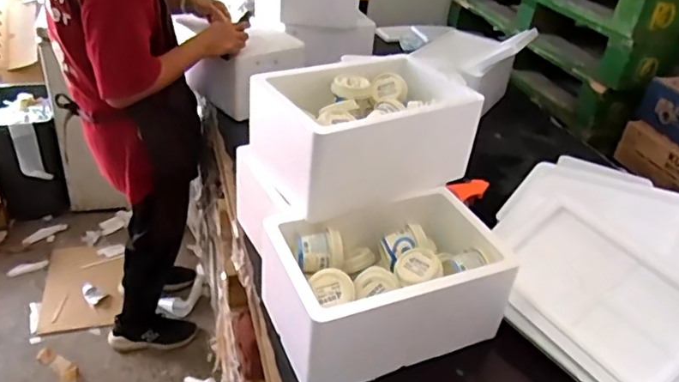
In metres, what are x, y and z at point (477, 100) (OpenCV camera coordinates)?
(0.229, -0.150, 0.905)

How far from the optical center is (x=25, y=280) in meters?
1.926

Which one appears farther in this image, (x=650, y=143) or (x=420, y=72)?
(x=650, y=143)

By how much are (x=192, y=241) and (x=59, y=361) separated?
0.627m

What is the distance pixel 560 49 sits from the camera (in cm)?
169.9

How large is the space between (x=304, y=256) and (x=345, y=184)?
0.422 ft

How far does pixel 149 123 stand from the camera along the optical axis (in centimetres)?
137.5

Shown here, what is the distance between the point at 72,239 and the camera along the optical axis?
2106 millimetres

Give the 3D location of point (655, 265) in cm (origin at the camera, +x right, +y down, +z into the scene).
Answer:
(49.7, 11.7, 86.0)

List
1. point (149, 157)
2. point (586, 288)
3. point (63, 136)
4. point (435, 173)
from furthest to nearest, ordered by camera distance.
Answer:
point (63, 136) > point (149, 157) > point (435, 173) > point (586, 288)

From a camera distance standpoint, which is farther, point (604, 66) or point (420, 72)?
point (604, 66)

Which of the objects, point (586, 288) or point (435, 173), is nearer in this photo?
point (586, 288)

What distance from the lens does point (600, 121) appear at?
5.291 ft

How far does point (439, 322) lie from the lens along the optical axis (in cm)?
87.0

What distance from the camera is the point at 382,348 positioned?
2.719 feet

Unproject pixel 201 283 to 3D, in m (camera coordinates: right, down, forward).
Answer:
(-0.493, 0.332, 1.992)

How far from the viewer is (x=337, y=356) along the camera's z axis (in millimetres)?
796

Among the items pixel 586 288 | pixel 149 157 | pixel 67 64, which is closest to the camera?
pixel 586 288

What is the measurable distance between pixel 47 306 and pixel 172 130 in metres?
0.854

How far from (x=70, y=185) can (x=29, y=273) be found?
384 millimetres

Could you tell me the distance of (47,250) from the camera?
203.7 cm

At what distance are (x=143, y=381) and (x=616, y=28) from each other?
1.698 metres

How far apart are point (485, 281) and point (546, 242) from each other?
0.412 ft
